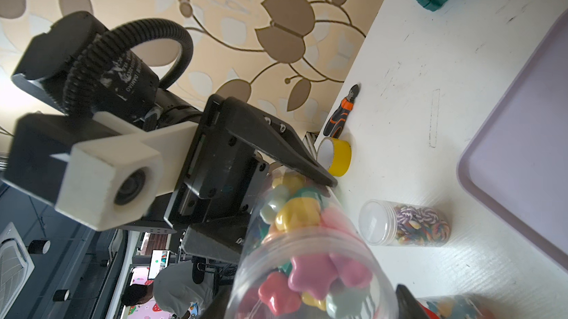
To retreat from the lid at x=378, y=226, should a gripper at the image's centre head left or right in the picture?
left

Which side edge, right or left, would the lid leave the frame through if it took the shortest horizontal path out?
right

If the image is split into two equal columns numbered 0 and 1 from the left, which holds the lilac tray at x=543, y=166, column 1 or column 0?
column 1

Suppose someone pokes the lilac tray at x=543, y=166 so it slides left in the picture; does it go toward the centre or away from the centre of the frame?
toward the centre

